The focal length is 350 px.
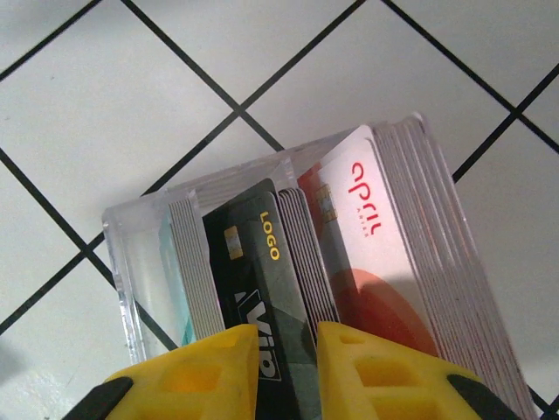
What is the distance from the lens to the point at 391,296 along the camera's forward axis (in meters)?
0.09

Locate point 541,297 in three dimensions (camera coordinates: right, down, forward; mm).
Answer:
(123, 39, 160)

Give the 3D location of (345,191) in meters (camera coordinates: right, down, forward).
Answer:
(0.018, -0.006, 0.096)

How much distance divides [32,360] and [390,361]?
0.16 meters

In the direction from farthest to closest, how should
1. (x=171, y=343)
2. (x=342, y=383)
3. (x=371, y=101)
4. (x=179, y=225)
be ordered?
1. (x=371, y=101)
2. (x=171, y=343)
3. (x=179, y=225)
4. (x=342, y=383)

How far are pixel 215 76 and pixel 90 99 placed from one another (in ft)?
0.21

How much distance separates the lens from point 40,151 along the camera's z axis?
17.0cm

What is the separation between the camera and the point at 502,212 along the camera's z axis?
0.547 ft

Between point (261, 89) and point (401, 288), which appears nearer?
point (401, 288)

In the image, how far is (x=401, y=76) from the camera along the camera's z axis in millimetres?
178

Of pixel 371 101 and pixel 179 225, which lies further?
pixel 371 101

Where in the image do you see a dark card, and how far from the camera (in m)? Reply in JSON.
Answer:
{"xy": [254, 254], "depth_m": 0.106}

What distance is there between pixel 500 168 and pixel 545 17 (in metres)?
0.09

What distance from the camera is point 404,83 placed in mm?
177

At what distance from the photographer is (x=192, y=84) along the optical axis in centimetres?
17.6

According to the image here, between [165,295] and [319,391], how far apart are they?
88 mm

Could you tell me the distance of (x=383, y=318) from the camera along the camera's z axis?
92mm

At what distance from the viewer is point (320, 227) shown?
106mm
